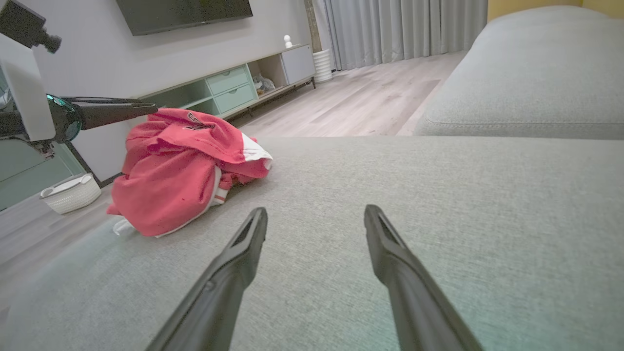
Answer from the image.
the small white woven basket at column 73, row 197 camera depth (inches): 59.3
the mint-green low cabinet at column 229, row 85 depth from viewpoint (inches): 81.2
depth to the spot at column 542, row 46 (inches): 23.2
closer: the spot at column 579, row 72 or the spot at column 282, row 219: spot at column 282, row 219
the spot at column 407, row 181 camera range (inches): 8.9
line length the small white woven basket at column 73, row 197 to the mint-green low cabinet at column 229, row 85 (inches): 54.7
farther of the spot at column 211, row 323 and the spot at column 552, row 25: spot at column 552, row 25
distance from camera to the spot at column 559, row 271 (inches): 4.7
